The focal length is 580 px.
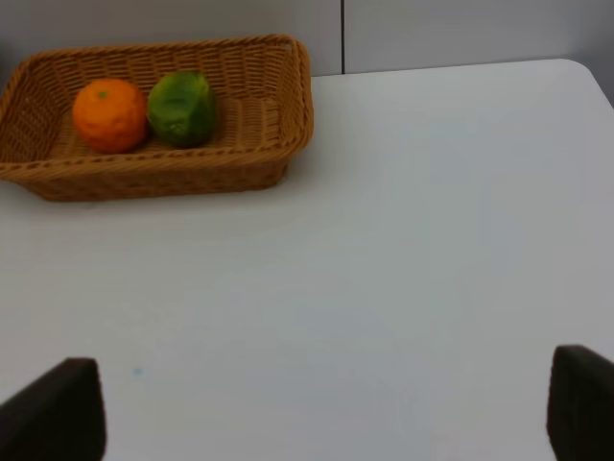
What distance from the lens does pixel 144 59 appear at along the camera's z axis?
607mm

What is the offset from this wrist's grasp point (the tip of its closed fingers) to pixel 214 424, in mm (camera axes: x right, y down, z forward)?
(-64, 95, 264)

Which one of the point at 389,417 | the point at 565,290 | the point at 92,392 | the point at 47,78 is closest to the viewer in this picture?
the point at 92,392

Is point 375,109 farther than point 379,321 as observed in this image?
Yes

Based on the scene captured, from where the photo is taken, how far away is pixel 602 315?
1.399ft

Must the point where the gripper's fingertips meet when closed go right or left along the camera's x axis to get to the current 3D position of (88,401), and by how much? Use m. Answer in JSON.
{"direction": "left", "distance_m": 0.046}

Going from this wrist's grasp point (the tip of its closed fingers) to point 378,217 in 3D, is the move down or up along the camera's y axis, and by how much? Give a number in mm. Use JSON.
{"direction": "up", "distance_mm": 45}

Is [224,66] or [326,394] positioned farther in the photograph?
[224,66]

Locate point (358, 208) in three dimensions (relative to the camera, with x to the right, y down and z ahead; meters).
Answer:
(0.047, -0.023, 0.512)

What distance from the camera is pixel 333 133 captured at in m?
0.591

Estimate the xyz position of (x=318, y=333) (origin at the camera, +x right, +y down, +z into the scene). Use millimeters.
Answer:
(10, 73, 424)

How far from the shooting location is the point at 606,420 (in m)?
0.097

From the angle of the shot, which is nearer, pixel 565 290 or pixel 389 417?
pixel 389 417

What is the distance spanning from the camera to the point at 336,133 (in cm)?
59.1

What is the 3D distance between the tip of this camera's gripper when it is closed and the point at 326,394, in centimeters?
28.3

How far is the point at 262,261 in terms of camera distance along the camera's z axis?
47.6 centimetres

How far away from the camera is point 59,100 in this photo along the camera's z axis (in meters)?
0.621

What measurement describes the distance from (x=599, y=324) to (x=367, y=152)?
255 millimetres

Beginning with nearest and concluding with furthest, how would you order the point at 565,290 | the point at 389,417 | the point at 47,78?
1. the point at 389,417
2. the point at 565,290
3. the point at 47,78

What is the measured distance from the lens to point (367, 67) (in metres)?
0.661

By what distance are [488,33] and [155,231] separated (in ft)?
1.357

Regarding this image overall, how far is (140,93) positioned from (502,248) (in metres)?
0.363

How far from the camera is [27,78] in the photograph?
585 millimetres

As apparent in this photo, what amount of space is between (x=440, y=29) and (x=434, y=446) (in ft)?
1.459

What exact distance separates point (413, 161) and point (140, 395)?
1.049 feet

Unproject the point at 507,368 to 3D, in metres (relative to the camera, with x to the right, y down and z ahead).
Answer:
(0.140, 0.092, 0.401)

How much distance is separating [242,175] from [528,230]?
0.246 meters
